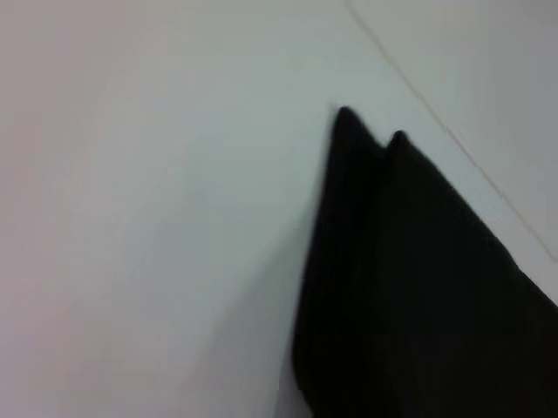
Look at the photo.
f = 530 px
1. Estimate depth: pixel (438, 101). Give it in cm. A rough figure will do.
39 cm
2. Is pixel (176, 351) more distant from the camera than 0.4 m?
no
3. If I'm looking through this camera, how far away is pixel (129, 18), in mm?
209 mm
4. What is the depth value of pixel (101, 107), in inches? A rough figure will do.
8 in
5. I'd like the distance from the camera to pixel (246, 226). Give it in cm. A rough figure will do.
22 cm
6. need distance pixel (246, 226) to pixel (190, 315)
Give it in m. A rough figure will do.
0.05 m
